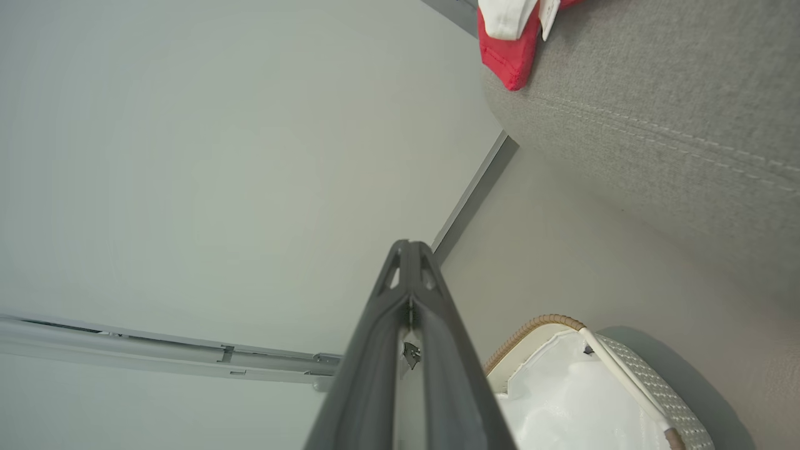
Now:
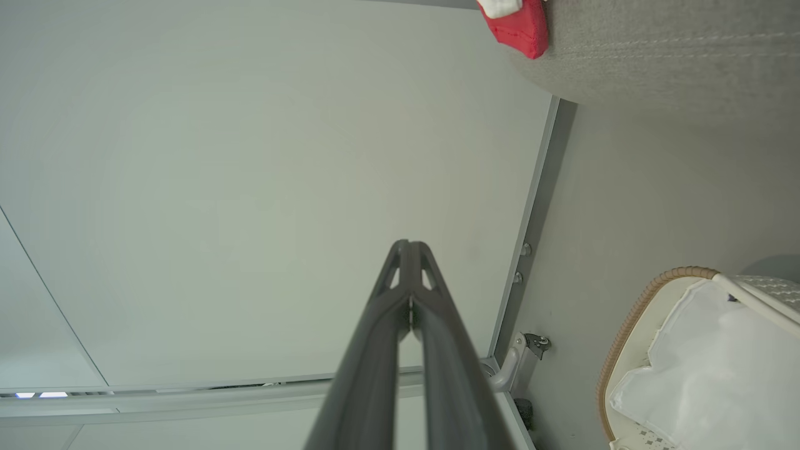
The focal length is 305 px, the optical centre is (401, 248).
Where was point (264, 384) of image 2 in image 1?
[100, 331]
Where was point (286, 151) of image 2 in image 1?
[221, 74]
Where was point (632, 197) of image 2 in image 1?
[530, 248]
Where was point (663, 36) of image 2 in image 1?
[625, 113]
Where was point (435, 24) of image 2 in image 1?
[424, 23]
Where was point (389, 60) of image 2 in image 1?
[369, 34]
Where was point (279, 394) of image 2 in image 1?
[116, 347]
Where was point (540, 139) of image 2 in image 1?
[475, 171]
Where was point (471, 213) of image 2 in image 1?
[395, 216]
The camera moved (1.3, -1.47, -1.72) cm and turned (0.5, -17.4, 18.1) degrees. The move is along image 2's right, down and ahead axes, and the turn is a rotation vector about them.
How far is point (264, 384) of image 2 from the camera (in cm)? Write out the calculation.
In image 1: (100, 331)
Lens distortion: too large to triangulate
Estimated depth ≈ 92.7 cm
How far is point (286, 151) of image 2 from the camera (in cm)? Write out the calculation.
In image 1: (221, 74)
Lens distortion: small
Corrected for the turn = (221, 74) rotated by (-0.5, 17.4, -18.1) degrees = (292, 143)
Disparity in y = 143 − 151 = -8 px, too small to triangulate
Estimated depth ≈ 64.0 cm
